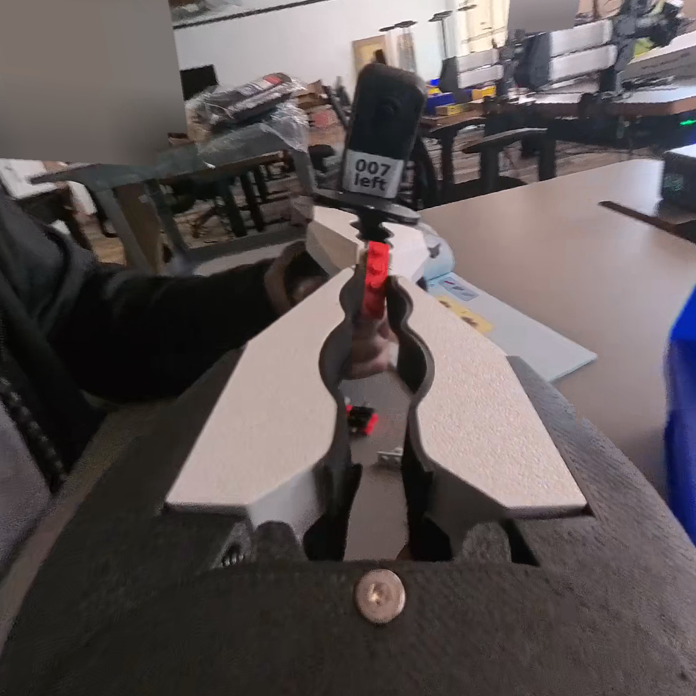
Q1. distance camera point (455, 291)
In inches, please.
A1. It's about 16.3 inches away.

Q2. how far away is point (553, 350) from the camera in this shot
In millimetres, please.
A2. Maybe 306 millimetres.

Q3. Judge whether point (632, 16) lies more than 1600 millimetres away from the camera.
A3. no

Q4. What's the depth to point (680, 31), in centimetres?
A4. Depth: 100.2 centimetres.

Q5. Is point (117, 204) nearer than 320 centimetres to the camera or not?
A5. yes

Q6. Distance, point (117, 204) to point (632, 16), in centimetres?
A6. Looks like 194.7 centimetres.

